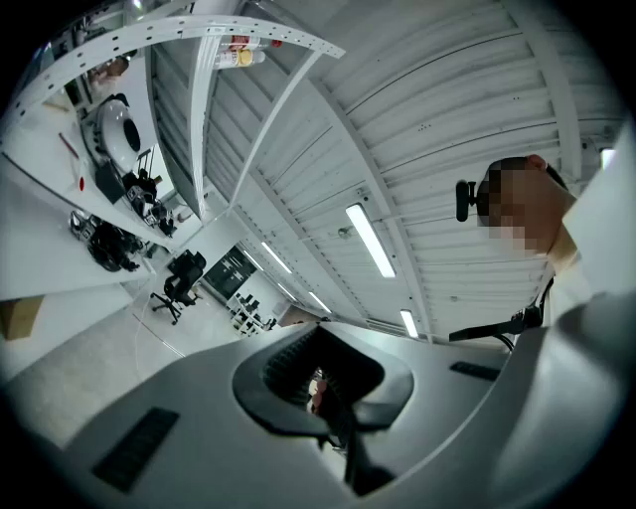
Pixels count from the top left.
Prompt: Would you say the surface at (262, 132) sits under 40 cm away from the camera?
Response: no

Prompt: Would you say the surface at (240, 246) sits under 1000 cm away from the camera?
Response: yes

Prompt: Would you say the surface at (368, 135) sits under 54 cm away from the camera?
Response: no

Prompt: Would you say the surface at (232, 143) sits under 200 cm away from the camera?
Response: yes

Prompt: Would you say the surface at (364, 254) sits under 150 cm away from the camera?
Response: no

Prompt: Would you say the surface at (410, 326) sits under 190 cm away from the camera?
Response: no

